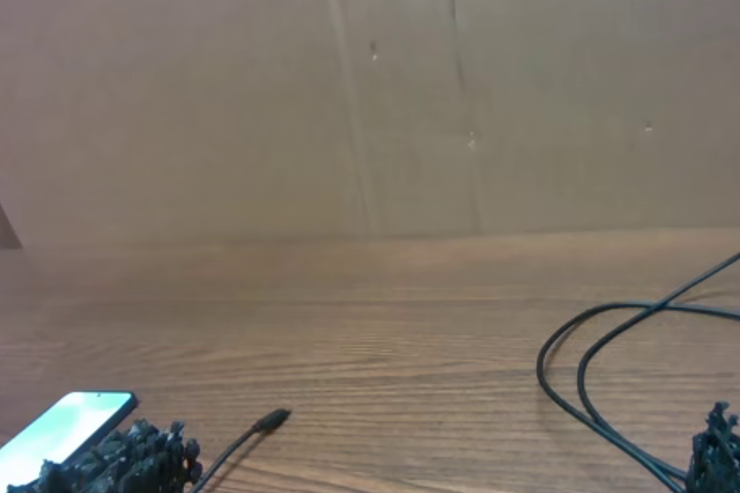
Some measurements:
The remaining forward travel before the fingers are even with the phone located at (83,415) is 26 cm.
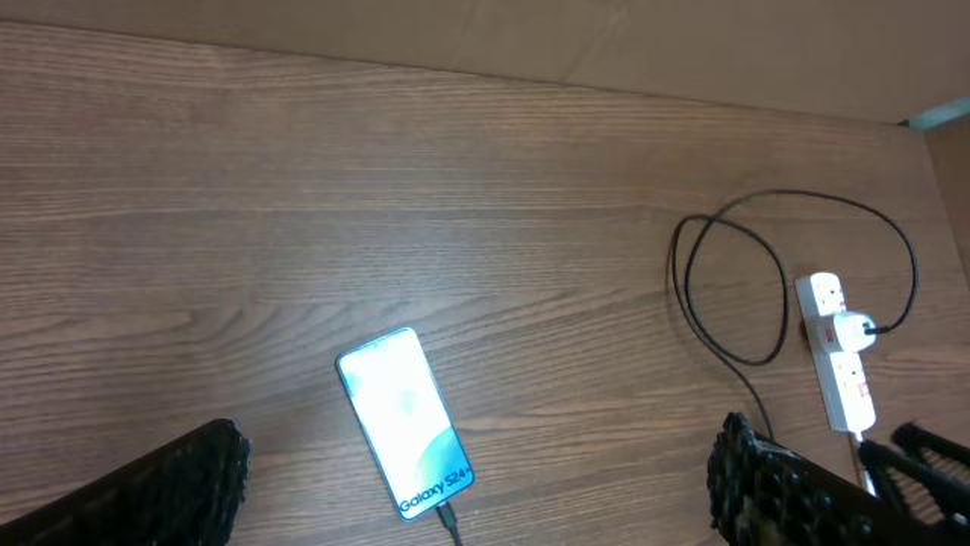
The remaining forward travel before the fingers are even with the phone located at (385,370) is 29 cm.
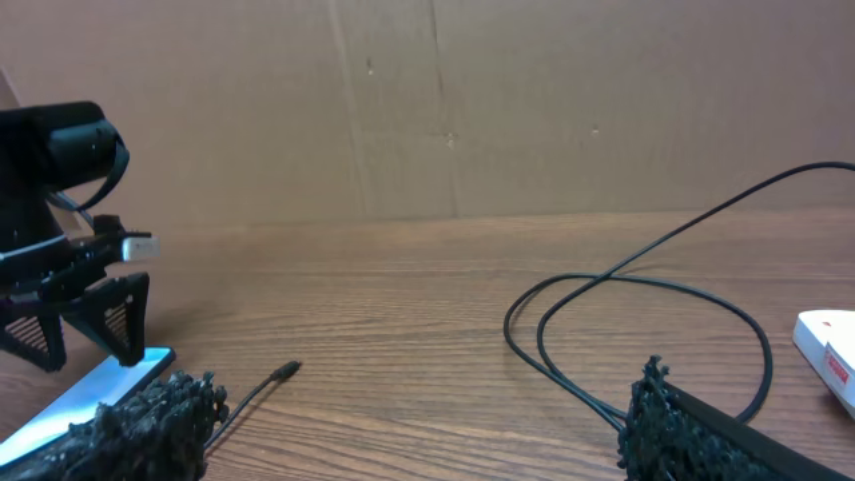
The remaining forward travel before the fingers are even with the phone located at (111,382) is 24 cm.
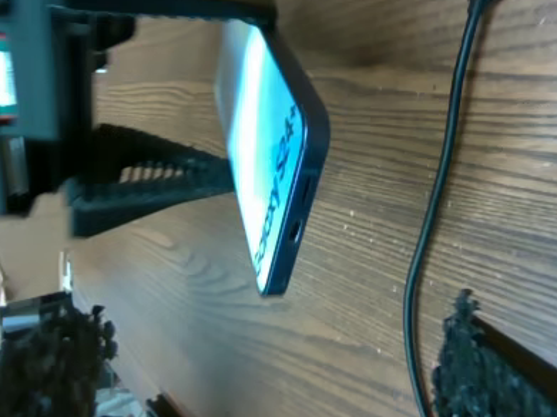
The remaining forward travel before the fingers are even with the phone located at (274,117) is 7 cm.
